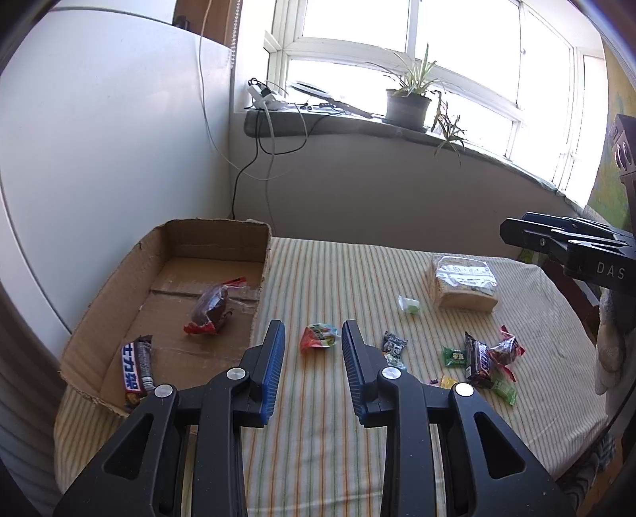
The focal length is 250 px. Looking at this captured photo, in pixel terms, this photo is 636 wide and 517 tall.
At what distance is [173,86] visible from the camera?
0.947 feet

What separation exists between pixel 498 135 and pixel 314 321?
181.0 cm

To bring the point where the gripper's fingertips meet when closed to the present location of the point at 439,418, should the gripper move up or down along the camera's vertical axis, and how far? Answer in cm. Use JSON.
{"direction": "down", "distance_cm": 1.7}

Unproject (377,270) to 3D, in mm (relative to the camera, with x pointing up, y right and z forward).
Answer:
(-8, 95, 356)

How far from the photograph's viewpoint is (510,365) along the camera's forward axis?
0.224 metres

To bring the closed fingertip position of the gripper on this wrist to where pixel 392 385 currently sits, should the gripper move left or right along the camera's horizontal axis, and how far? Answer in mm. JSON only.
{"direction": "right", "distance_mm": 27}

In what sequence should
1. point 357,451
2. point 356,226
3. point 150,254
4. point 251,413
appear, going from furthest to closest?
point 356,226
point 150,254
point 357,451
point 251,413

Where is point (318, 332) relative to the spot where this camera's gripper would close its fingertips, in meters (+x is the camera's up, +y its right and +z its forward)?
(-0.034, 0.006, 0.110)

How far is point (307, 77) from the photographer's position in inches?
42.06

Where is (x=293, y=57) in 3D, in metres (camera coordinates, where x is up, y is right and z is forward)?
(1.123, -0.106, 0.969)

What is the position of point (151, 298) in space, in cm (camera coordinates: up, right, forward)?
(-4.2, -20.6, 25.9)

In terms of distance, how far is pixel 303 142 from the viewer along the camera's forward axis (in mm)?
600

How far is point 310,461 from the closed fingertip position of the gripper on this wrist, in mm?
121

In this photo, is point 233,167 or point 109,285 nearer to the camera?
point 109,285

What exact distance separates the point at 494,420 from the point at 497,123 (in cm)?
187.5

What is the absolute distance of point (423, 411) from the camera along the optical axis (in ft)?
0.189

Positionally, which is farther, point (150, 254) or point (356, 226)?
point (356, 226)

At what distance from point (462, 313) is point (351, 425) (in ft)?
0.739

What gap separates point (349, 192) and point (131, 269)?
58.2 cm

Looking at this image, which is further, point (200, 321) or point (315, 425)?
point (200, 321)

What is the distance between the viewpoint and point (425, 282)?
0.345 metres

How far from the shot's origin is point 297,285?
0.315 m

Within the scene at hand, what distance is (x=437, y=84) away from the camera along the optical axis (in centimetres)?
100.3

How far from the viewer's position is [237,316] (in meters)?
0.257

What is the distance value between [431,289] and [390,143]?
0.465m

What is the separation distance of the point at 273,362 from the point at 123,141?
341mm

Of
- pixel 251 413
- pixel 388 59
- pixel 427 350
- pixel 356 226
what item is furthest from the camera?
pixel 388 59
